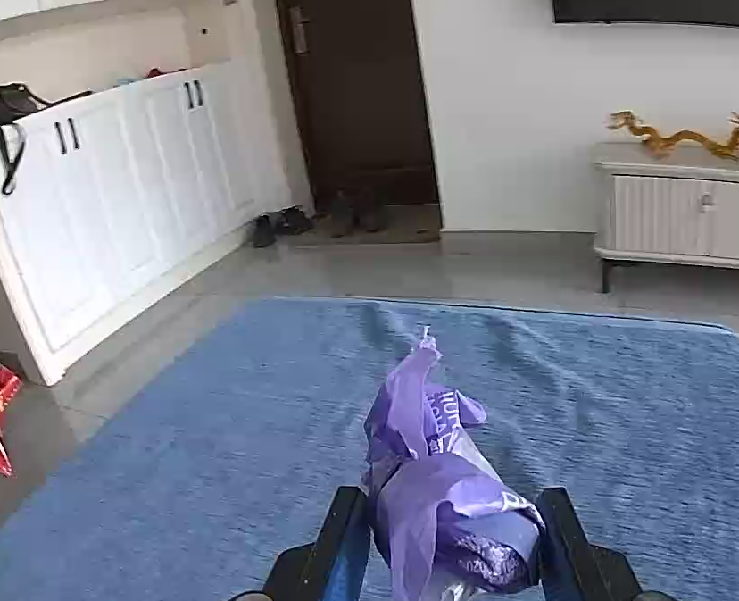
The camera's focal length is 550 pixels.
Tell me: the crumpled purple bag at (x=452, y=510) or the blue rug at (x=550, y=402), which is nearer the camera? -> the crumpled purple bag
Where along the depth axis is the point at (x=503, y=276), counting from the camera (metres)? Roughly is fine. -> roughly 1.8 meters
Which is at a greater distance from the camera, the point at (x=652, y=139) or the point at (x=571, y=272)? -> the point at (x=571, y=272)
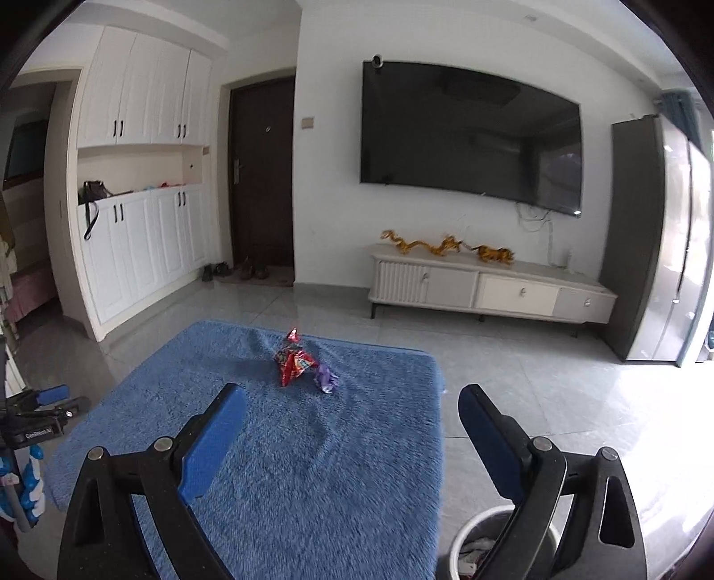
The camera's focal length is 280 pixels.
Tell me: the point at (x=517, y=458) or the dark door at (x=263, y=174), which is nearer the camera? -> the point at (x=517, y=458)
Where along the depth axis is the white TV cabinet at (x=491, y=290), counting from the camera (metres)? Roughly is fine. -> roughly 1.5 meters
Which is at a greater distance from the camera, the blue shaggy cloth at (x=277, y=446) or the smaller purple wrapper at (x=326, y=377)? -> the smaller purple wrapper
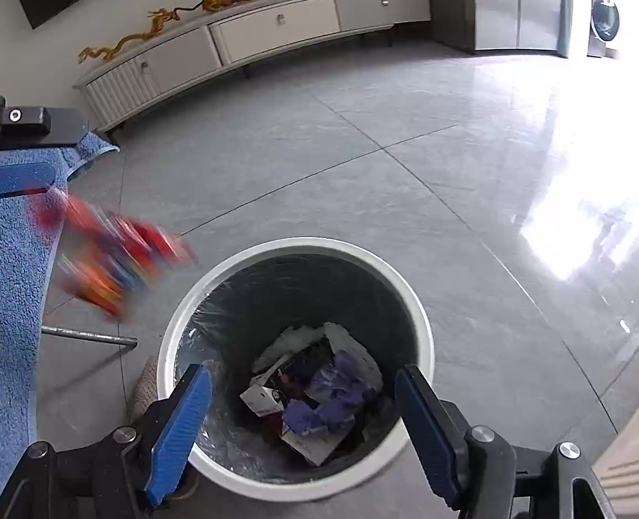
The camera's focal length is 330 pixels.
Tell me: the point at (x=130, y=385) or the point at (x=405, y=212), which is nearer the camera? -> the point at (x=130, y=385)
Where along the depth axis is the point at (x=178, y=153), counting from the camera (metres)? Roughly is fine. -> roughly 1.1 meters
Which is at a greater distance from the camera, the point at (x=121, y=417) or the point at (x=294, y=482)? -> the point at (x=121, y=417)
